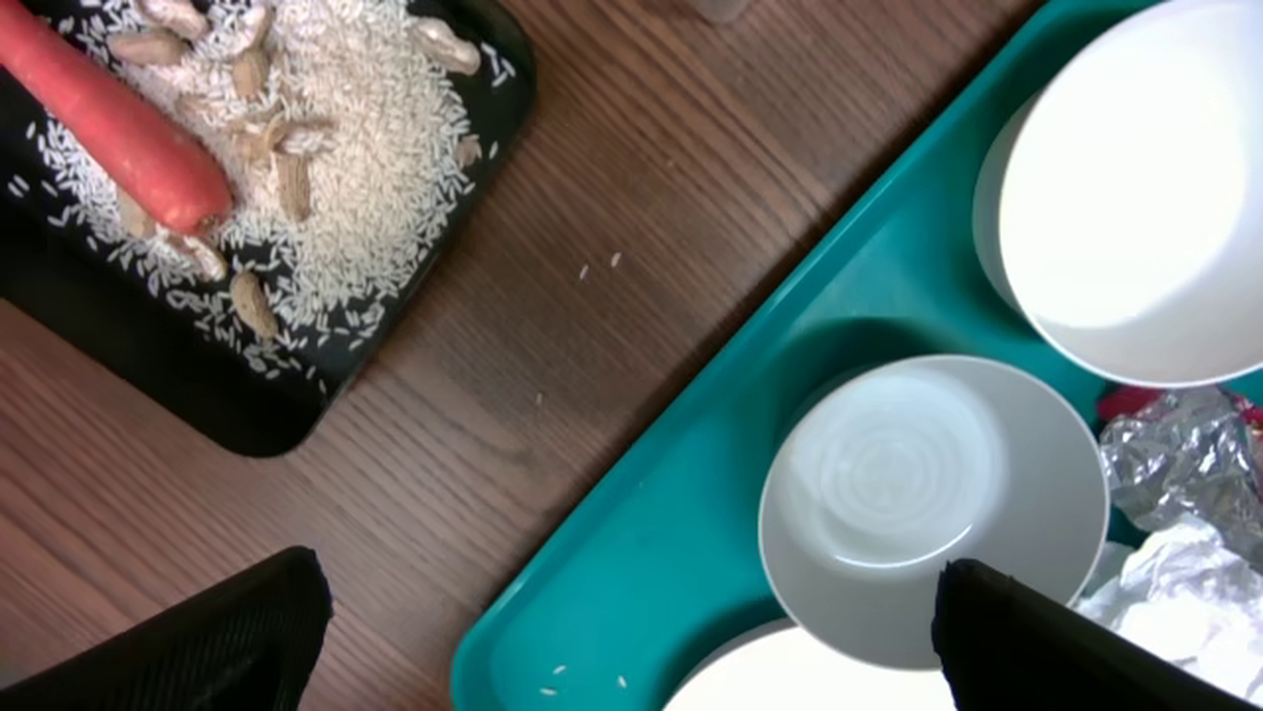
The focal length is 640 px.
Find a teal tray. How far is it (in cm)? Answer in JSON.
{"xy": [642, 589], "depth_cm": 28.5}
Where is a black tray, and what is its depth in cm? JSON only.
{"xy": [257, 413], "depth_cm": 26.2}
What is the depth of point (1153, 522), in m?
0.246
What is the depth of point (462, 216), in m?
0.252
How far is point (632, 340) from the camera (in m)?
0.264
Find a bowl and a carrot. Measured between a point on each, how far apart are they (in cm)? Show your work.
Bowl: at (936, 467), depth ≈ 26.2 cm
Carrot: at (147, 151), depth ≈ 22.6 cm
Offset in the image plane ≈ 32.1 cm
Depth offset = 26.2 - 22.6 = 3.6 cm
Straight-line distance = √(offset in the image plane² + depth offset²) = √(32.1² + 3.6²) = 32.3 cm
